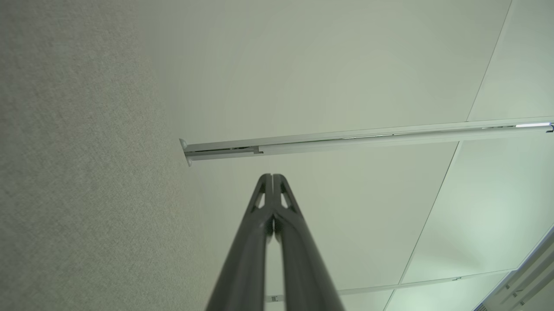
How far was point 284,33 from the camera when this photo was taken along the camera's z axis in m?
0.595

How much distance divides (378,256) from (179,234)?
1.198 meters

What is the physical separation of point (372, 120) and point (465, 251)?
1166 millimetres

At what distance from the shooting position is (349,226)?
3.404 feet

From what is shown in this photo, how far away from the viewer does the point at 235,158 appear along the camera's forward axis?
780mm

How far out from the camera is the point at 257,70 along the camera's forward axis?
0.635m

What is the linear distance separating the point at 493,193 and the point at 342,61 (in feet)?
3.495

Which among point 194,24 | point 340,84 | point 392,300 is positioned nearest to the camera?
point 194,24

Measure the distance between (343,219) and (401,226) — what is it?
1.081 ft

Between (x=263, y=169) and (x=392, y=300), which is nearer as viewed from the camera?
(x=263, y=169)

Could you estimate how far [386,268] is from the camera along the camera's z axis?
1.259 m

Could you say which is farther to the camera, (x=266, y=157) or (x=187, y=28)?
(x=266, y=157)

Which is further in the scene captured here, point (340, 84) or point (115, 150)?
point (340, 84)

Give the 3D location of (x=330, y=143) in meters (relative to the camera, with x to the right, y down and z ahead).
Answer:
(0.199, -0.080, 0.795)

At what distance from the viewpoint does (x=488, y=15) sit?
62.2 cm

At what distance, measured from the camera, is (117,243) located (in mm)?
196

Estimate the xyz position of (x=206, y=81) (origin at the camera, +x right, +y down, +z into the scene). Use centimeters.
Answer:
(-21.7, -25.2, 63.5)

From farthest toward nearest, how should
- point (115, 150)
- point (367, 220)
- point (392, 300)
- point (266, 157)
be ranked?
1. point (392, 300)
2. point (367, 220)
3. point (266, 157)
4. point (115, 150)

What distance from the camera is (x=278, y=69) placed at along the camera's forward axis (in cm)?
64.2

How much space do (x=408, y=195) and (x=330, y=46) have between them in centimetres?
75.6

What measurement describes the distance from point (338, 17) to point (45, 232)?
0.730 meters

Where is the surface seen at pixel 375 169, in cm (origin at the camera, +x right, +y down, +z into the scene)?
(40.6, 1.8, 87.7)

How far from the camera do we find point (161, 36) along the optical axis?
1.837ft
